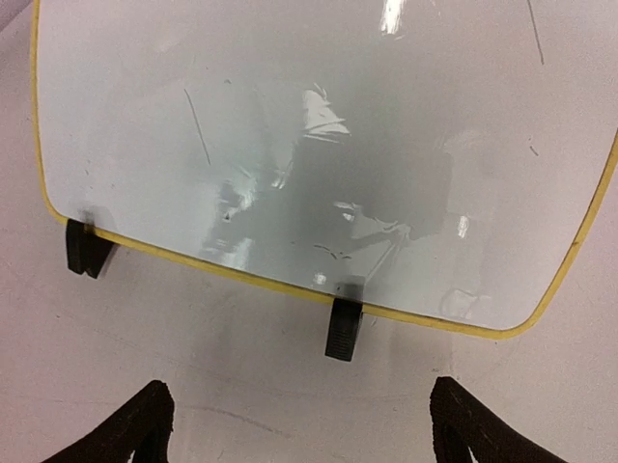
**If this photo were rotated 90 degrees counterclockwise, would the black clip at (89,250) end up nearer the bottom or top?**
Bottom.

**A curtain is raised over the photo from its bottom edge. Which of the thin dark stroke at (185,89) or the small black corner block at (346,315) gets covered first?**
The small black corner block.

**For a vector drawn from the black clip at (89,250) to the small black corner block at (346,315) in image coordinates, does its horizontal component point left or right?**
Right.

